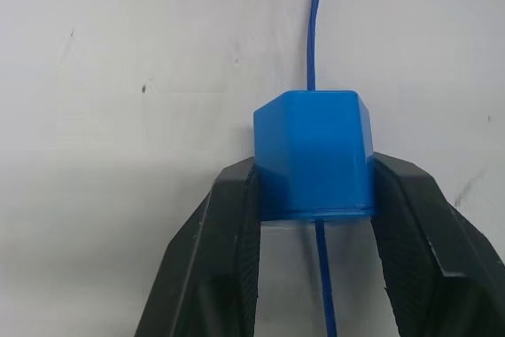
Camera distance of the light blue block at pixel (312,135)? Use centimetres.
8.3 centimetres.

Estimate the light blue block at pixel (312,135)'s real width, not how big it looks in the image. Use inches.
1.2 inches.

